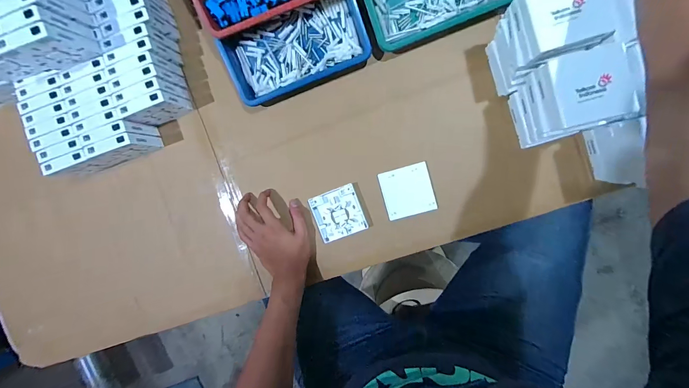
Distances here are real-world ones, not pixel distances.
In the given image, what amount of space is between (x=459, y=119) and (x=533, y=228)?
232 mm

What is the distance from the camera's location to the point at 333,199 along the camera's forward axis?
0.565m

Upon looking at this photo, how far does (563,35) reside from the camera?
14.68 inches

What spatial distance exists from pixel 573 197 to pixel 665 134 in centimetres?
32.1

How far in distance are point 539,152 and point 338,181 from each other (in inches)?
14.15

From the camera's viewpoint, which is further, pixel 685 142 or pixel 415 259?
pixel 415 259

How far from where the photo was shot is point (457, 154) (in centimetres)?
56.4

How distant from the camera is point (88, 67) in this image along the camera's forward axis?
1.663 ft

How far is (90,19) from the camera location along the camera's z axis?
1.643 ft

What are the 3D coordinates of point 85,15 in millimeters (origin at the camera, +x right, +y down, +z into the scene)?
(-414, -286, 494)

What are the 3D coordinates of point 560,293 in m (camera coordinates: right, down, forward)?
(0.362, 0.167, 0.519)

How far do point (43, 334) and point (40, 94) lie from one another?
0.496 meters

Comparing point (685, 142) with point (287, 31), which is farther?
point (287, 31)

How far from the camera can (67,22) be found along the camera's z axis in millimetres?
457

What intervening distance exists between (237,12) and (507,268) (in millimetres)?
632

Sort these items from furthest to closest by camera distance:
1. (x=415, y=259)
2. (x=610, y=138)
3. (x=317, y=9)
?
(x=415, y=259) > (x=317, y=9) > (x=610, y=138)

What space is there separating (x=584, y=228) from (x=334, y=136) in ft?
1.606

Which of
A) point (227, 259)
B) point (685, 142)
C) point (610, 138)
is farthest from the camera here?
point (227, 259)

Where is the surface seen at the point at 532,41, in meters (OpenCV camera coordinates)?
(0.239, -0.193, 0.391)

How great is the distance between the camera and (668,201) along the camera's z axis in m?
0.225

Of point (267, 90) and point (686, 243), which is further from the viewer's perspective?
point (267, 90)

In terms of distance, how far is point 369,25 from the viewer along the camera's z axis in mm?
506

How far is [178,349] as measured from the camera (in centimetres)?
151.7
